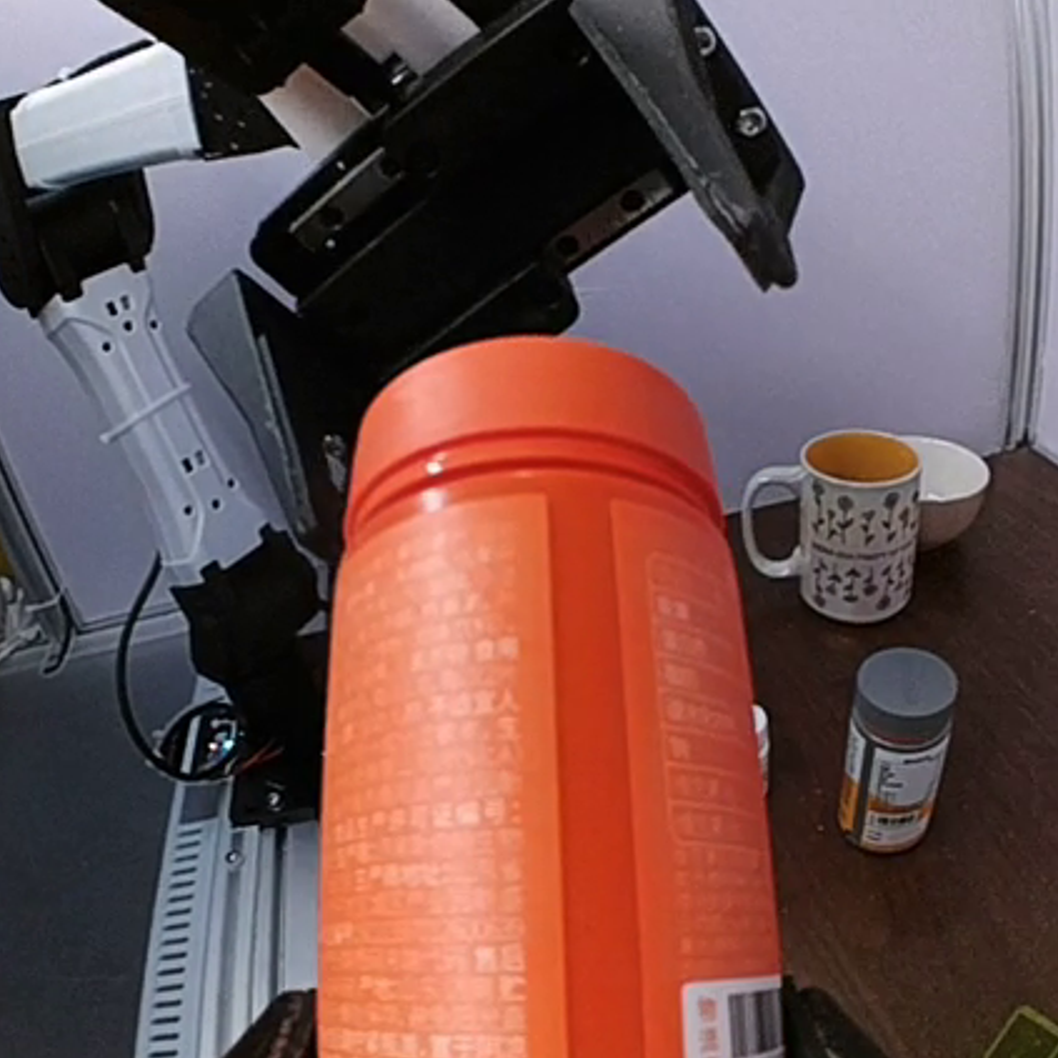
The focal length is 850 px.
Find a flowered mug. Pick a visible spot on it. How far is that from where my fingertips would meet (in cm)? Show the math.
Where the fingertips would meet: pixel (553, 1035), depth ≈ 9.2 cm
Flowered mug: pixel (854, 576), depth ≈ 56.8 cm
Forward = object depth - fingertip depth = 56.8 - 9.2 = 47.6 cm
Right of the fingertips ≈ 21.8 cm
Down from the fingertips ≈ -5.8 cm
Distance = √(forward² + right² + down²) = √(47.6² + 21.8² + (-5.8)²) = 52.7 cm
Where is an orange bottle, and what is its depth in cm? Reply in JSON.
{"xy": [554, 964], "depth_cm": 6.6}
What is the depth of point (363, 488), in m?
0.099
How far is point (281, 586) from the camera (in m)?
0.515
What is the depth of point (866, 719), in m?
0.390
